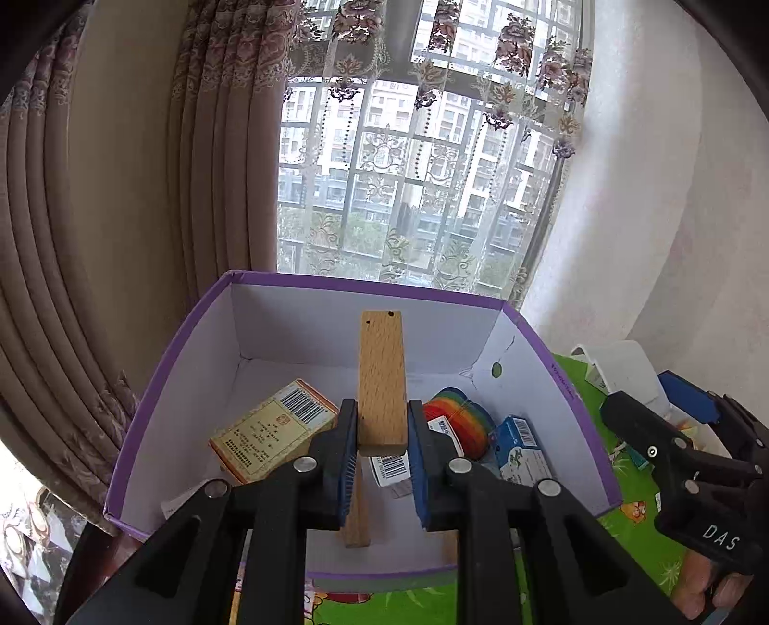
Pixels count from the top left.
Q: would the purple box @ (539, 345) travel farther from the camera or closer to it on its way to the wooden block @ (381, 380)?
A: Closer
Q: The purple box @ (539, 345) is the destination. Which way should the wooden block @ (381, 380) be pushed: left or right?
A: Right
Q: Is the width of the wooden block @ (381, 380) smaller than 5 cm? True or false?
A: True
